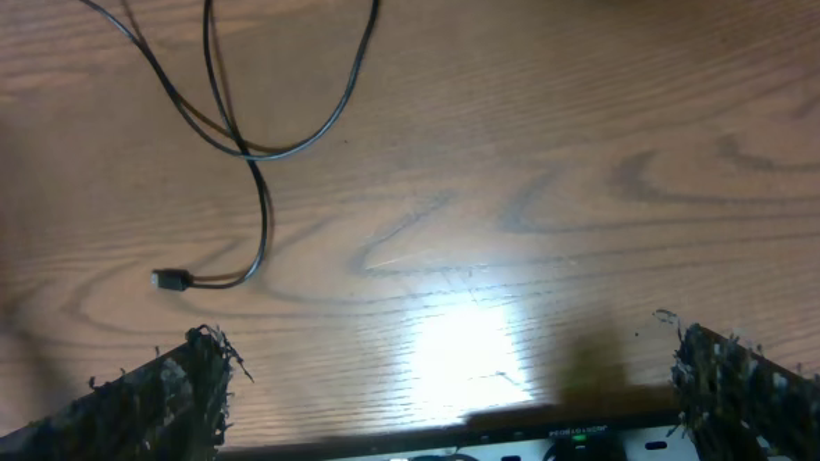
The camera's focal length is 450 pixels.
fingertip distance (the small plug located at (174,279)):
41 cm
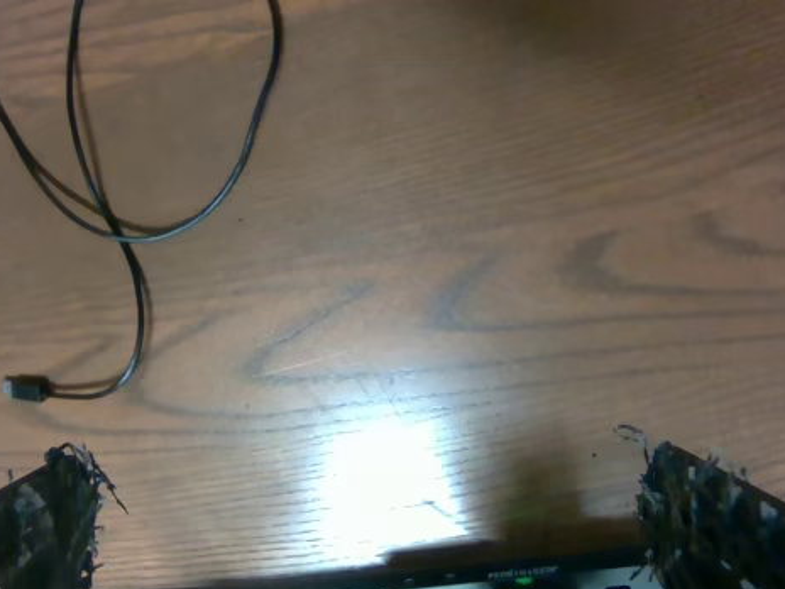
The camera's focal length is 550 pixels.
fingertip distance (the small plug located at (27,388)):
41 cm
